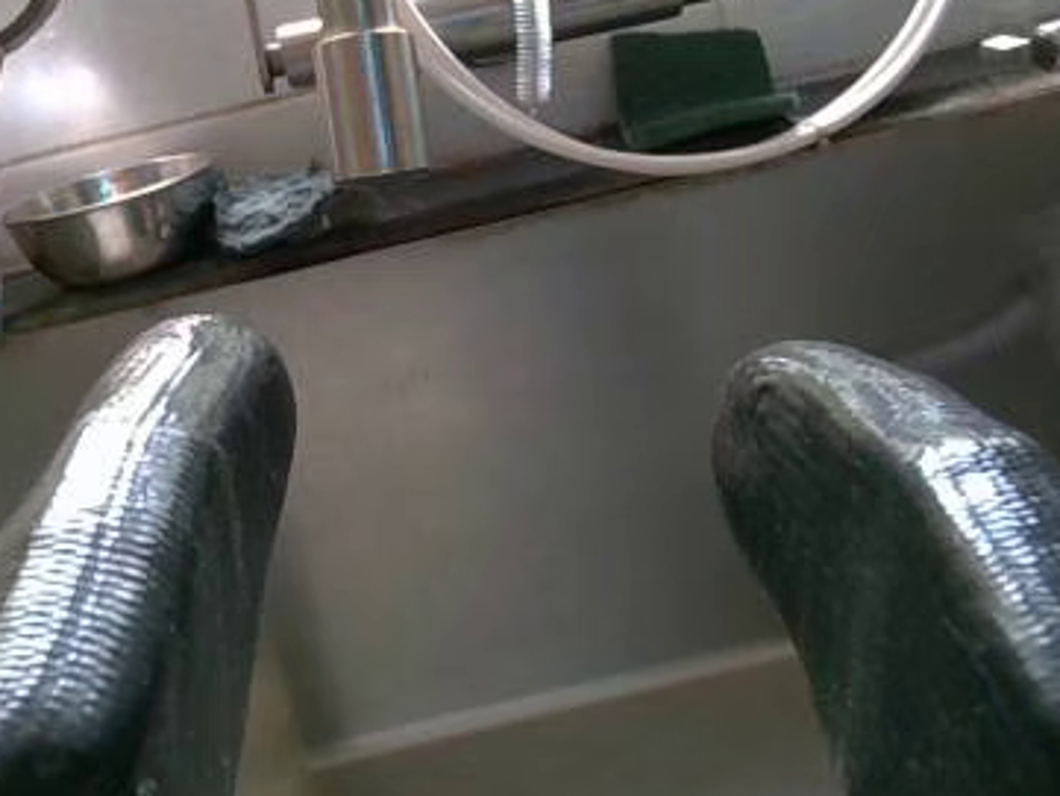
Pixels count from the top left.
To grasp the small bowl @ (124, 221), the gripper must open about 7.6 cm.
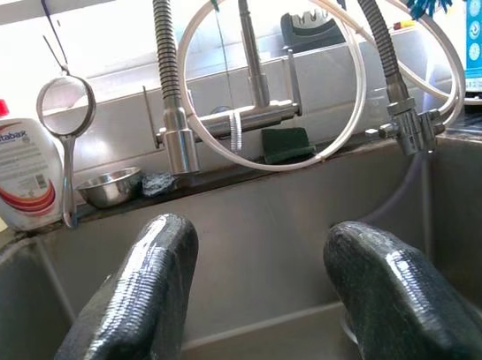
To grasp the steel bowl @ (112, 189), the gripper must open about 7.5 cm.
